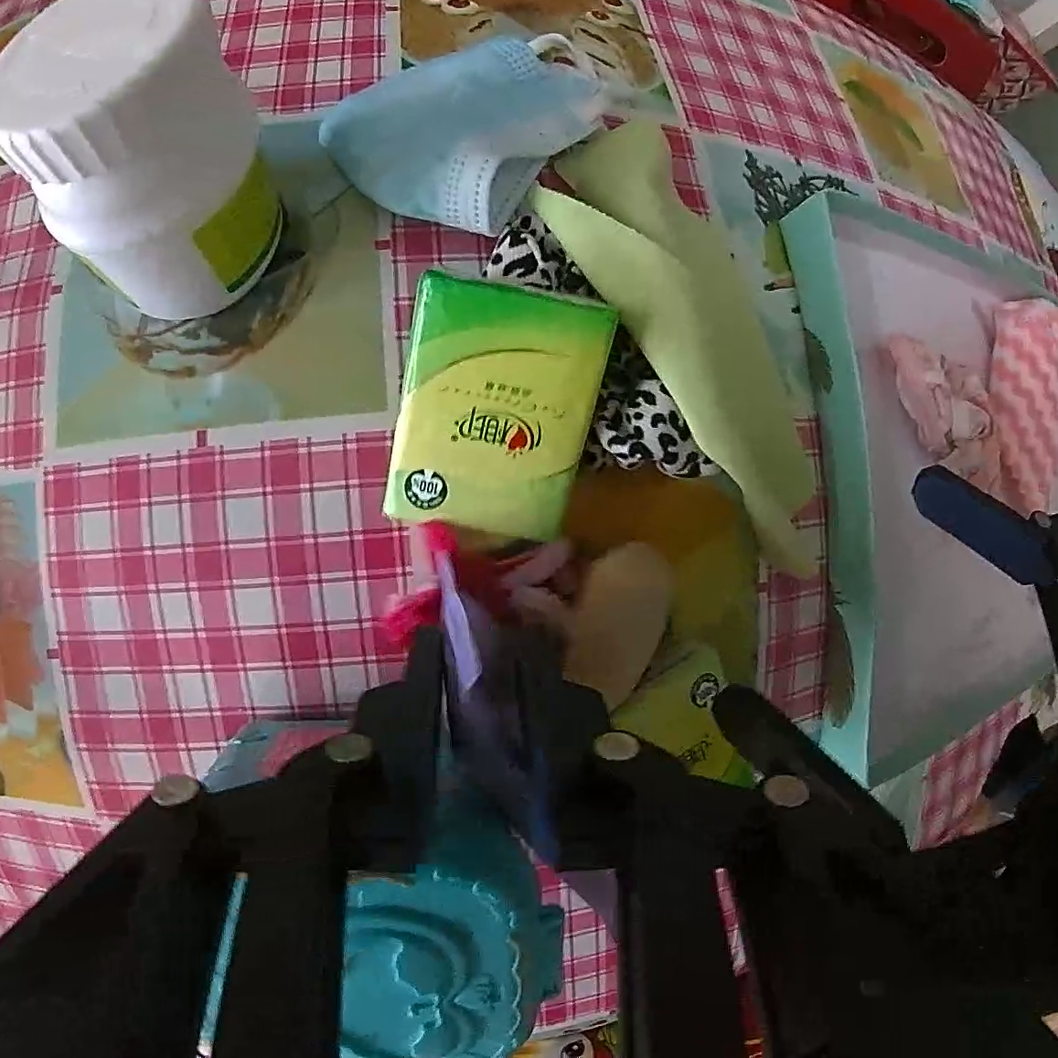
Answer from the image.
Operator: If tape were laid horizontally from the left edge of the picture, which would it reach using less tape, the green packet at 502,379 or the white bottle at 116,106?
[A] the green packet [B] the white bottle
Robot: [B]
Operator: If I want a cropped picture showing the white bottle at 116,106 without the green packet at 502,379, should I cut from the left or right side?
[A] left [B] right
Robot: [B]
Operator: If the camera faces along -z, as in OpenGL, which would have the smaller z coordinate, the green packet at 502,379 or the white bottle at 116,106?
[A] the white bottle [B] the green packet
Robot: [B]
